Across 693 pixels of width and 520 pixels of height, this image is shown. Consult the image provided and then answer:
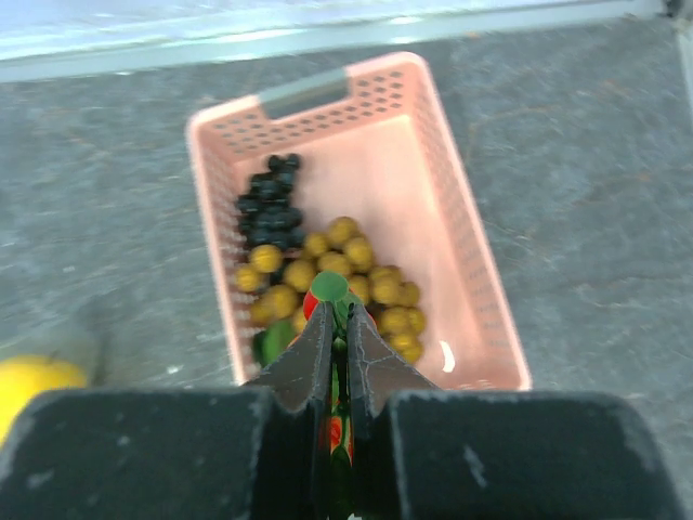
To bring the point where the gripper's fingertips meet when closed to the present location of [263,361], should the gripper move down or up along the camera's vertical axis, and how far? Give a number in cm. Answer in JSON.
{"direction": "down", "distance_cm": 6.5}

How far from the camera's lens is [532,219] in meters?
0.40

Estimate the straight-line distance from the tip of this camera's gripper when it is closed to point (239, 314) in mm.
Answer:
212

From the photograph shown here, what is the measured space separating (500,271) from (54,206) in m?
0.47

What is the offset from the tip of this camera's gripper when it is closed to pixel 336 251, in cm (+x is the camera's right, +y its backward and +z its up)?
(-0.7, -20.1, 2.5)

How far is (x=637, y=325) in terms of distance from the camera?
377 mm

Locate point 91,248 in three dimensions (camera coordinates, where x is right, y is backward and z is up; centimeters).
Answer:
(-26.8, -44.1, 1.3)

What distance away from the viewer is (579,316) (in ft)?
1.25

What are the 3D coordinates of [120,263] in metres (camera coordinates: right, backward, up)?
(-0.234, -0.435, -0.003)

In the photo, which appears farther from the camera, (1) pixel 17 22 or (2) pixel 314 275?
(1) pixel 17 22

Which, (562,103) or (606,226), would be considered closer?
(606,226)

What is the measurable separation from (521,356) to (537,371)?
94 millimetres

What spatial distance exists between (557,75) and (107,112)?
1.587 ft

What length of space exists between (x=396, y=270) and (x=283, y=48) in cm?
28.7

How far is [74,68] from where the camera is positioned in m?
0.48

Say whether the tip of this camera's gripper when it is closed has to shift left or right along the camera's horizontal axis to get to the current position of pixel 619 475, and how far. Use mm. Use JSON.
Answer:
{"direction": "right", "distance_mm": 22}

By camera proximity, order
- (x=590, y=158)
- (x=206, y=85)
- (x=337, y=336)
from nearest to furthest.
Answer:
1. (x=337, y=336)
2. (x=590, y=158)
3. (x=206, y=85)

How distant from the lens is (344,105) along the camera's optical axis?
0.39m

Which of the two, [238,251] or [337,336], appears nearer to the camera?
[337,336]

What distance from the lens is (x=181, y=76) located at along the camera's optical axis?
18.40 inches

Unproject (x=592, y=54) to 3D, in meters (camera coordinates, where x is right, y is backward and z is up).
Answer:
(0.251, -0.426, 0.211)

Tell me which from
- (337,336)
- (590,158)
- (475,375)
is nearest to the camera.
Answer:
(337,336)

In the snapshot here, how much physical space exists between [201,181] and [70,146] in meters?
0.23

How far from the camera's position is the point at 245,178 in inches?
17.15

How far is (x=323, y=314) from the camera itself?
129mm

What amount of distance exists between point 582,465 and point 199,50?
538mm

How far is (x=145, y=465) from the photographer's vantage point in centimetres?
3.1
